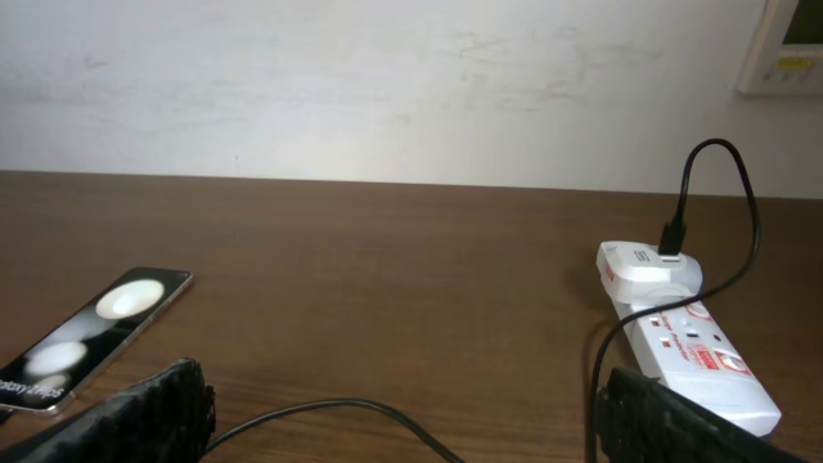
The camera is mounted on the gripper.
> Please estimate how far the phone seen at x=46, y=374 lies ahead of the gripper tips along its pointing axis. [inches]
6.4 in ahead.
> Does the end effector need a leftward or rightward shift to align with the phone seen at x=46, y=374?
Left, judging by the image.
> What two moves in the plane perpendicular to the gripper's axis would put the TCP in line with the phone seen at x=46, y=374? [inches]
Move 10.7 in to the left and 6.2 in down.
